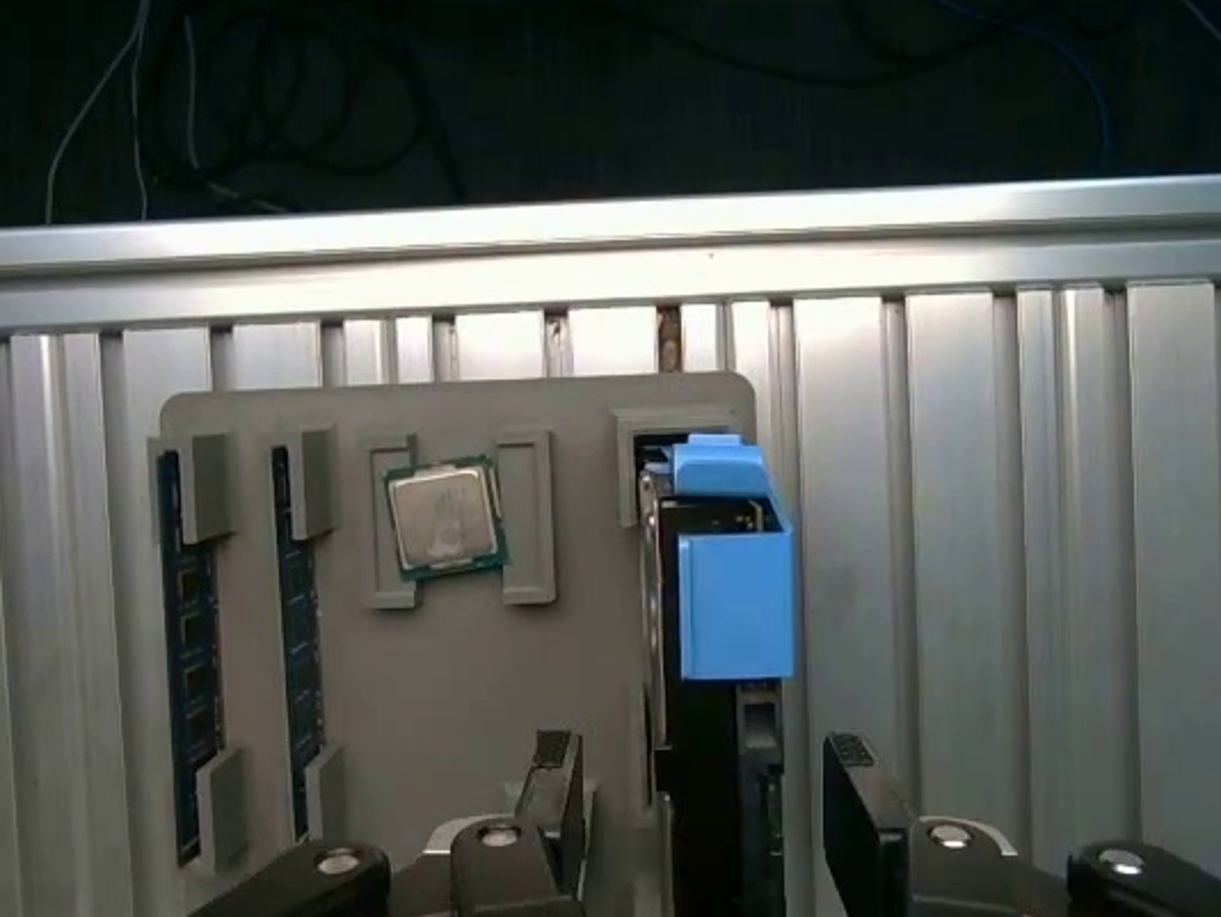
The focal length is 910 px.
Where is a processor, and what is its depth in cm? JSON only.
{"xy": [442, 517], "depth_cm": 30.1}
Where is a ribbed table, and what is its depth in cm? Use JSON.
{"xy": [1110, 547], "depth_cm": 32.2}
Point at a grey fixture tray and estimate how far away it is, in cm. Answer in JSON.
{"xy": [586, 433], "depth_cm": 31.3}
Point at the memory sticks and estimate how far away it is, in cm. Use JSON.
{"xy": [179, 639], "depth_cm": 29.0}
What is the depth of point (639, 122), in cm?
113.8
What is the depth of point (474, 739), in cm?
31.6
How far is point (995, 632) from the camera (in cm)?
32.2
